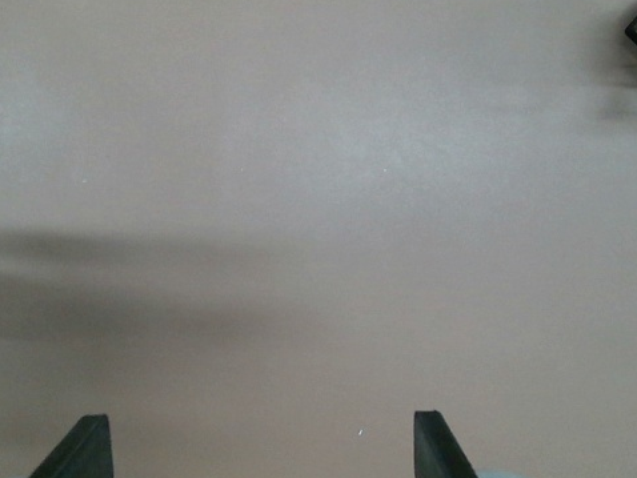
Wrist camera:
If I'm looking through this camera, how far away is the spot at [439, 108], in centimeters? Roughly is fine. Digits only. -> 58
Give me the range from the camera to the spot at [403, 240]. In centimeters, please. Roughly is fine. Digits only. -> 60
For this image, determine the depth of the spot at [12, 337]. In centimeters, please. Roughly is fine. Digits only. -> 61
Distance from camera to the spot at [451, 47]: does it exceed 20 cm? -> Yep.
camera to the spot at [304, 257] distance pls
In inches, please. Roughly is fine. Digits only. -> 24
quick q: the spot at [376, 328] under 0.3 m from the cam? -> Nope.
